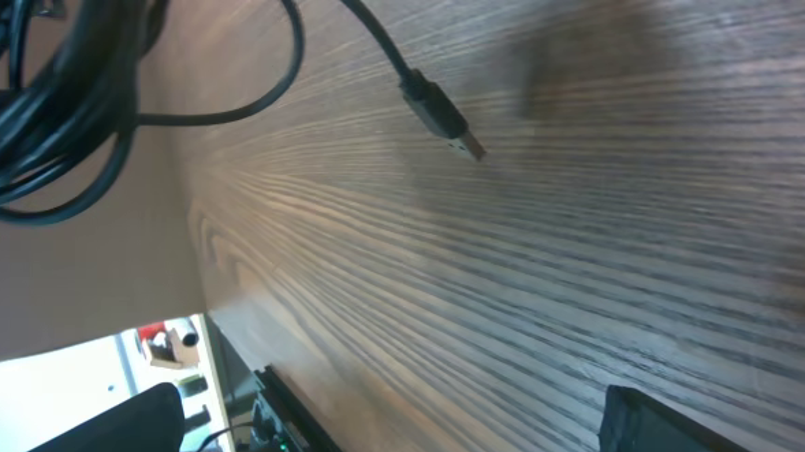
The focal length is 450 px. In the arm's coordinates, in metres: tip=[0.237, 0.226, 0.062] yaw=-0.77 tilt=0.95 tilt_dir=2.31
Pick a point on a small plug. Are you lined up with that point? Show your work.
Small plug: at (428, 101)
Going straight down, the gripper lands at: (599, 305)
Offset right in the picture ≈ -0.054 m
Offset up in the picture ≈ 0.057 m
Picture right, in the arm's axes = (cos(yaw), sin(yaw)) = (cos(-0.77), sin(-0.77)) = (0.718, -0.696)
Picture up, in the arm's axes = (-sin(yaw), cos(yaw)) = (0.696, 0.718)
Move = offset right × picture right + offset up × picture up = -0.054 × (0.718, -0.696) + 0.057 × (0.696, 0.718) = (0.001, 0.079) m
Target = tip + move = (0.237, 0.226) + (0.001, 0.079) = (0.238, 0.305) m
Distance to move = √(0.001² + 0.079²) = 0.079 m
Lined up (within 0.02 m)? 0.079 ≥ 0.02, so no
